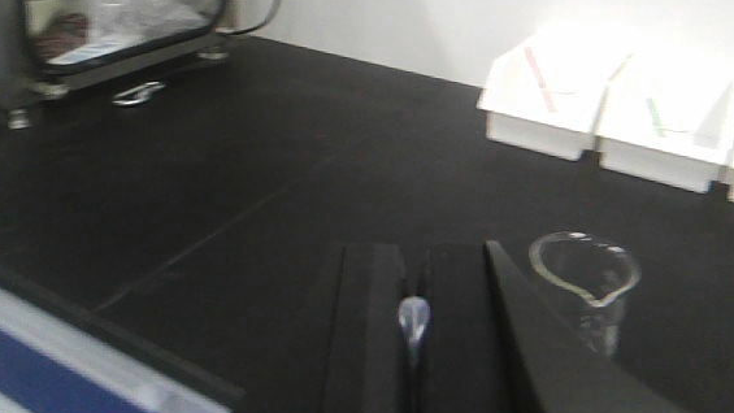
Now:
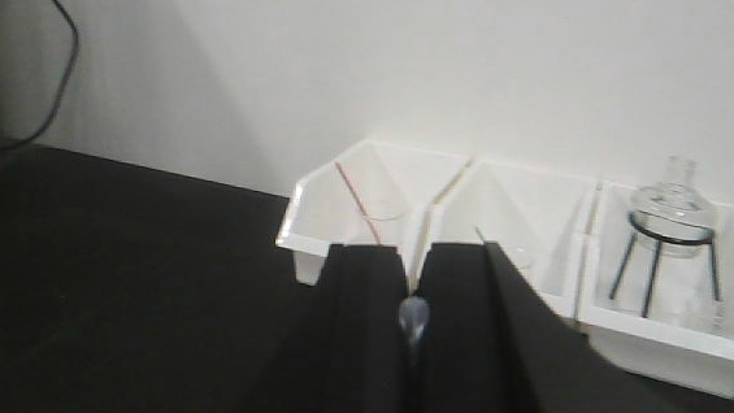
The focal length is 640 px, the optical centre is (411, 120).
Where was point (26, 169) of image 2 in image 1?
[255, 50]
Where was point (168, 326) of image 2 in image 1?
[412, 156]
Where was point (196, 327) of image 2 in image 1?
[432, 158]
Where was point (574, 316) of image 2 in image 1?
[728, 163]
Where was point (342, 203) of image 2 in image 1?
[528, 80]
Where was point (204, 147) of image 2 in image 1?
[396, 37]
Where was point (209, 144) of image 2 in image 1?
[400, 35]
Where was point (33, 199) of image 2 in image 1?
[272, 71]
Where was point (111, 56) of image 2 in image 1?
out of view
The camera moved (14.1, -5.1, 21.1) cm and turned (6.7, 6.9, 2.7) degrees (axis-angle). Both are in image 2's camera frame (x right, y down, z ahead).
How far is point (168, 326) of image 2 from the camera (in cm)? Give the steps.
Match in image 1: (412, 156)
Lens distortion: small
Corrected for the turn = (412, 156) rotated by (-6.7, -6.9, -2.7) degrees = (338, 234)
Parallax in x = 338 - 168 = 170 px
Pixels from centre = 338 - 411 = -73 px
Depth = (focal length * move right - pixels from centre * move ahead) / parallax = (640 * 14.1 - (-73) * 21.1) / 170 = (9024 - (-1540.3)) / 170 = 10564.3 / 170 = 62.1 cm
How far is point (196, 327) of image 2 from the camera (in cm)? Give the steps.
Match in image 1: (432, 158)
Lens distortion: small
Corrected for the turn = (432, 158) rotated by (-6.7, -6.9, -2.7) degrees = (358, 235)
Parallax in x = 358 - 196 = 162 px
Pixels from centre = 358 - 411 = -53 px
Depth = (focal length * move right - pixels from centre * move ahead) / parallax = (640 * 14.1 - (-53) * 21.1) / 162 = (9024 - (-1118.3)) / 162 = 10142.3 / 162 = 62.6 cm
